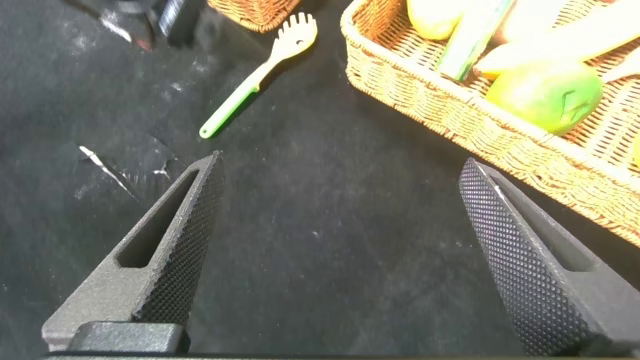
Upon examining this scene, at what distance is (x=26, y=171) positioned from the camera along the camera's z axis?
362mm

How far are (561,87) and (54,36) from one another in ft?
1.927

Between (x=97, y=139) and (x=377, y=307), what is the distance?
1.145ft

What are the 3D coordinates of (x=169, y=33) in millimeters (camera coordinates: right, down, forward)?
(-108, -109, 234)

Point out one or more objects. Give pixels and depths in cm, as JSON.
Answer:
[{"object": "pasta server", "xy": [258, 74], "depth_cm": 34.9}]

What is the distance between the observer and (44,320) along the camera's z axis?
0.300m

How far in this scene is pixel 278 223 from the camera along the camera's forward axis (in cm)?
29.9

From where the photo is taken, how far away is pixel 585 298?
0.071m

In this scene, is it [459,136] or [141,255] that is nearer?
[141,255]

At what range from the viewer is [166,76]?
38.2 centimetres

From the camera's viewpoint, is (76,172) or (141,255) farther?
(76,172)

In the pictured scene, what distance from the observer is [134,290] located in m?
0.074

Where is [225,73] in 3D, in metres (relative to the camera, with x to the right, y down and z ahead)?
(-0.106, -0.126, 0.370)

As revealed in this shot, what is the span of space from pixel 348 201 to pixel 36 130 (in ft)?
1.248

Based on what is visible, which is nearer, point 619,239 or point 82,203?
point 619,239

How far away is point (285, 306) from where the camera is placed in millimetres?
273

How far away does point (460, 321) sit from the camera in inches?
9.75
